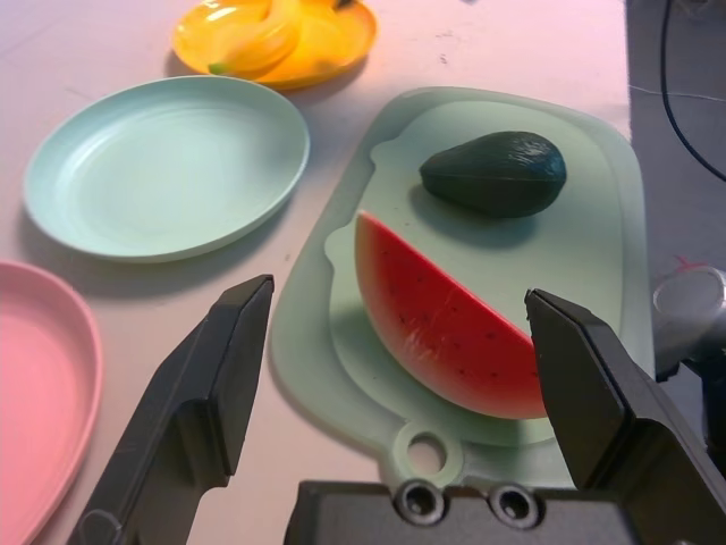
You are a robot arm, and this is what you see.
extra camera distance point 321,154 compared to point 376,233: 131 mm
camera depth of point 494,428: 203 mm
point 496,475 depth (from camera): 193 mm
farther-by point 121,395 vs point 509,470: 30 mm
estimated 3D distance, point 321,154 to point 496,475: 241 mm
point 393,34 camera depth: 444 mm
